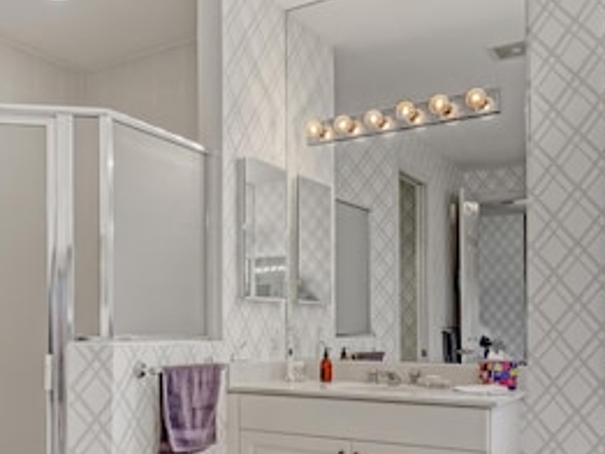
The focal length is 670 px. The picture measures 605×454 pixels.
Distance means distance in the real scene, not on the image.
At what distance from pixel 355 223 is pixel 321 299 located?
16.8 inches

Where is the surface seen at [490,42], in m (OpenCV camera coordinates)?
(0.79, -0.78, 3.28)

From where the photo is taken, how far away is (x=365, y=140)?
11.7ft

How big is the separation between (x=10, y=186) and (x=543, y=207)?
2.20 m

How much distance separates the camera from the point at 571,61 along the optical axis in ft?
10.3

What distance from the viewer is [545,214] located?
10.1 feet

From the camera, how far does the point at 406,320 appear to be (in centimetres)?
332

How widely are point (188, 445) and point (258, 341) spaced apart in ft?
2.67

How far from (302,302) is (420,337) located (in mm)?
634

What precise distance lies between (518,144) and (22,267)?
2.16 metres

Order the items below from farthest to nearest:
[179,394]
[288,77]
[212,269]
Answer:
[288,77], [212,269], [179,394]

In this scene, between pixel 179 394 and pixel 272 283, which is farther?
pixel 272 283

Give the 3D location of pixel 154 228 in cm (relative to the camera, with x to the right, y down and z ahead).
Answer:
(-64, 1, 283)

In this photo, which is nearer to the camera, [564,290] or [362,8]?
[564,290]

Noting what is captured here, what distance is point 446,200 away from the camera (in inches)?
130

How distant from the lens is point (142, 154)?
9.21 feet

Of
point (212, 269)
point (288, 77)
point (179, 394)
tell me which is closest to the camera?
point (179, 394)

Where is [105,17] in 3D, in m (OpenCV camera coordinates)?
(-1.10, -1.13, 3.75)

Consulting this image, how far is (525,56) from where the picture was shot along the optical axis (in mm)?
3202

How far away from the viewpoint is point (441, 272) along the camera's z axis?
3255 millimetres

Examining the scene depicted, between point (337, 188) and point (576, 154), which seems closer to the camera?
point (576, 154)

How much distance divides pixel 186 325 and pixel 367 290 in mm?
972

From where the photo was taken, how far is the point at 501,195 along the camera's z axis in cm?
318
